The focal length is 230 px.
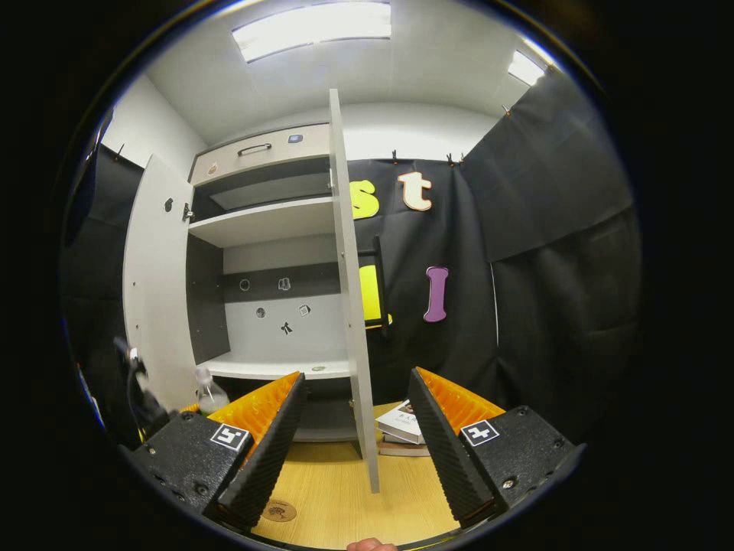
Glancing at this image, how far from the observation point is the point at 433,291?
1061mm

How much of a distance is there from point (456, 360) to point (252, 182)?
1.24 metres

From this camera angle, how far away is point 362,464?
38.7cm

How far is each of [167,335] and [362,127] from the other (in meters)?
1.63

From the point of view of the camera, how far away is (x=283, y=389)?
11.4 centimetres

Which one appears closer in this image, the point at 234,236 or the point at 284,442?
the point at 284,442

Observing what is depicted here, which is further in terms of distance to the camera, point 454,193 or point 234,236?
point 454,193

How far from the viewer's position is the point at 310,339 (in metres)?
0.77

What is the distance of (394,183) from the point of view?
1.14 m

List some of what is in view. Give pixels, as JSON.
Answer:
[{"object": "wooden table", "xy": [334, 490]}]

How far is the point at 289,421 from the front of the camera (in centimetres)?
9.3

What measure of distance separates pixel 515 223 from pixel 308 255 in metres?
0.93

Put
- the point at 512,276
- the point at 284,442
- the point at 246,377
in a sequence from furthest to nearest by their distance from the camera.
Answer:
1. the point at 512,276
2. the point at 246,377
3. the point at 284,442

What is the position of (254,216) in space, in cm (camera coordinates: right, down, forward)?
(-29.3, -18.6, 54.6)

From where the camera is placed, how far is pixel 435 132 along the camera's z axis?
4.153 feet

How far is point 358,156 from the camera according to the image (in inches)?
46.03

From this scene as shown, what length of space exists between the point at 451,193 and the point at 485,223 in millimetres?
269

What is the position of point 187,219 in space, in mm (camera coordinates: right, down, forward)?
(-546, -217, 525)
